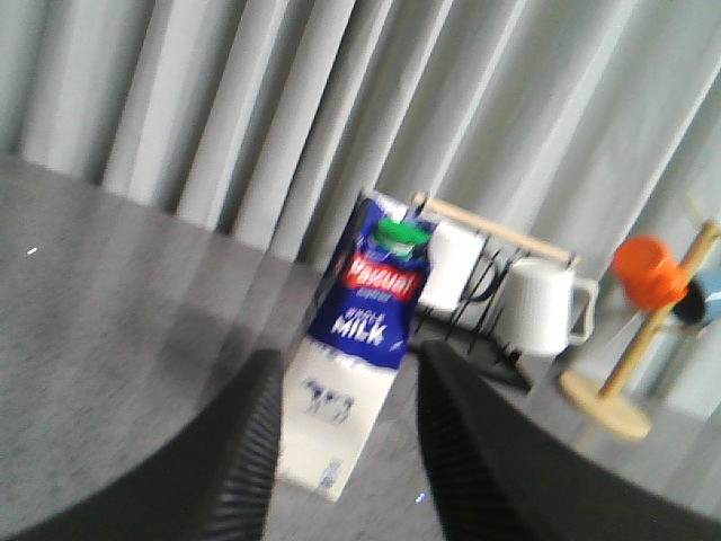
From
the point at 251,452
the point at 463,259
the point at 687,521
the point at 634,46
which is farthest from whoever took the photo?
the point at 634,46

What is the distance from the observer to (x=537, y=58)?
777 millimetres

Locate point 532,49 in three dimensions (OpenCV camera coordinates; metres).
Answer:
(0.239, -0.274, 0.776)

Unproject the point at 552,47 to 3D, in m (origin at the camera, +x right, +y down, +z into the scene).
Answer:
(0.265, -0.273, 0.770)

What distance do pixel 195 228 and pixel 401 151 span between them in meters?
0.316

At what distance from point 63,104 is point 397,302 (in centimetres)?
59.8

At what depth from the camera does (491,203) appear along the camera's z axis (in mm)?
822

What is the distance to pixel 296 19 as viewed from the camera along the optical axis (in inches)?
29.67

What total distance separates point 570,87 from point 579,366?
0.449m

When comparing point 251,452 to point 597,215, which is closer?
point 251,452

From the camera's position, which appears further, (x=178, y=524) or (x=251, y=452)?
(x=251, y=452)

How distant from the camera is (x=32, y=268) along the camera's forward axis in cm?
51.0

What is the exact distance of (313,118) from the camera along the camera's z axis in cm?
77.7

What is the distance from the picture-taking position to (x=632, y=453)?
675mm

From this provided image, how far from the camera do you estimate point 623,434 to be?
72.2cm

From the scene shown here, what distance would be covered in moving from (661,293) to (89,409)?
66.8 cm

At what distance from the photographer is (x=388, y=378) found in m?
0.370

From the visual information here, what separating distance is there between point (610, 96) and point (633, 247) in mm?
227

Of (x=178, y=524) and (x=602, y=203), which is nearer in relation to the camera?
(x=178, y=524)

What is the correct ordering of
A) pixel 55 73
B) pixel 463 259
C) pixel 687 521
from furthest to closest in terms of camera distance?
pixel 55 73, pixel 463 259, pixel 687 521

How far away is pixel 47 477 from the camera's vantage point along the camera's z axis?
0.316 m

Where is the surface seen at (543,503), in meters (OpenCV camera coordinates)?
(0.021, 0.029, 0.063)

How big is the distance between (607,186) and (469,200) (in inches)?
8.21
